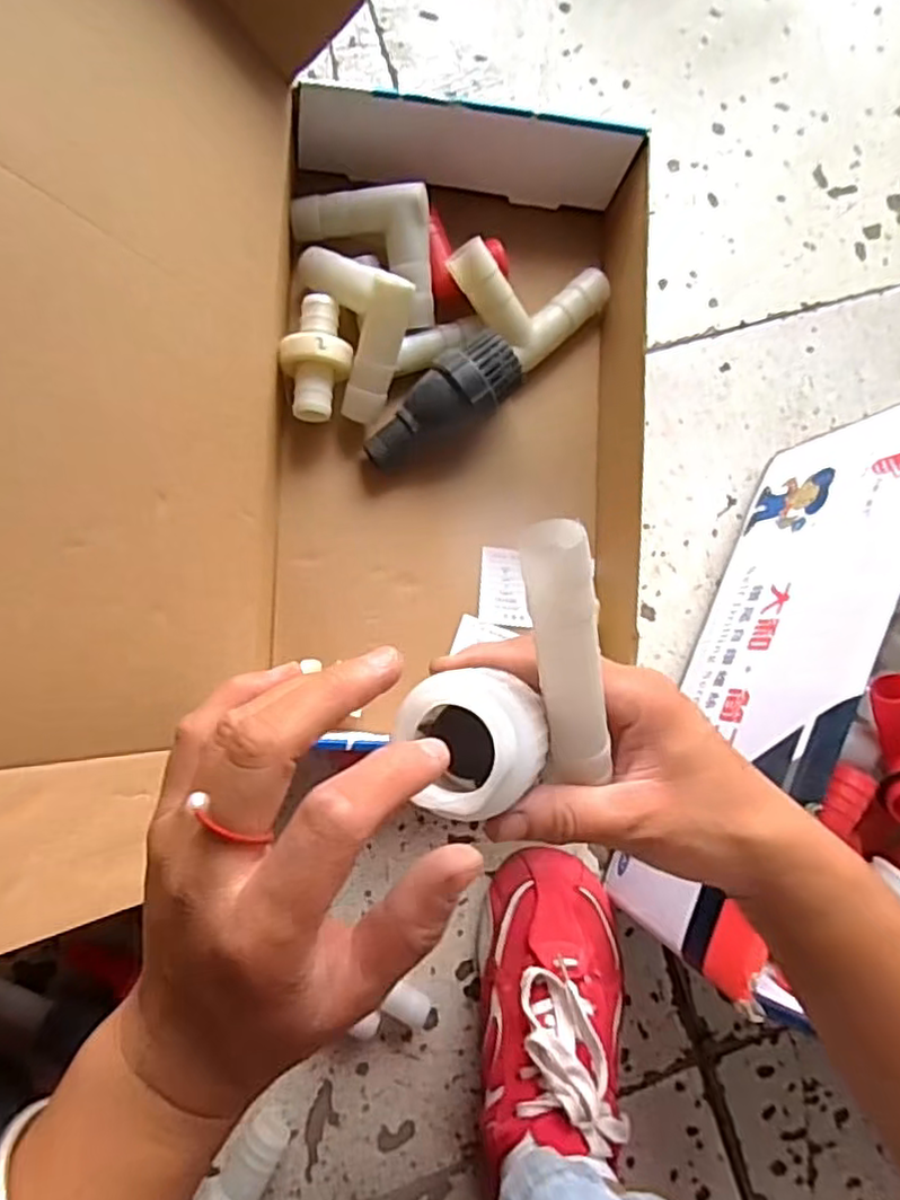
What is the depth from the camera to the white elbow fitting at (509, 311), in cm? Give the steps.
Edges: (470, 240), (561, 345)
Real span parallel to the image plane ≈ 9.9 cm
Apparent span = sqrt((561 - 470)^2 + (345 - 240)^2) = 139 px
Focal length ≈ 740 px
Depth = focal length * real span / apparent span = 740 * 9.9 / 139 = 52.7 cm
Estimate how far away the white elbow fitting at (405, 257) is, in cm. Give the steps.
Edges: (411, 183), (411, 330)
Real span parallel to the image plane ≈ 9.9 cm
Apparent span = 330 - 183 = 147 px
Depth = focal length * real span / apparent span = 740 * 9.9 / 147 = 49.8 cm
